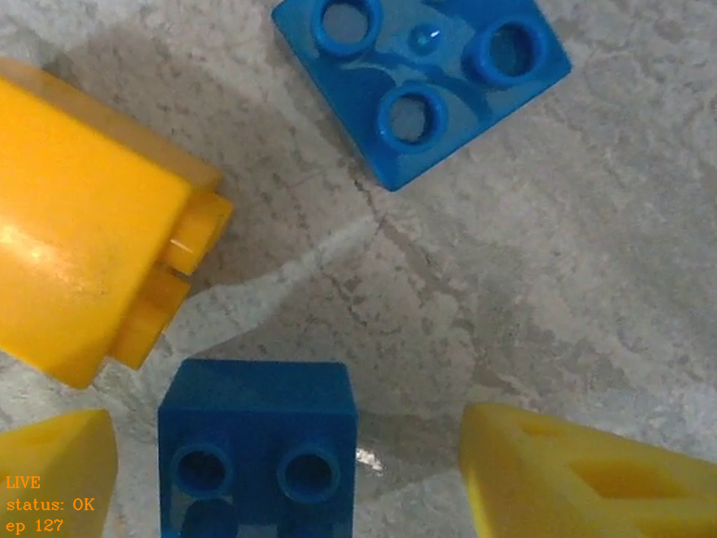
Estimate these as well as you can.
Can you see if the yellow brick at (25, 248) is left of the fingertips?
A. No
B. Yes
B.
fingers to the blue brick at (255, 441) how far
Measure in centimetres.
1 cm
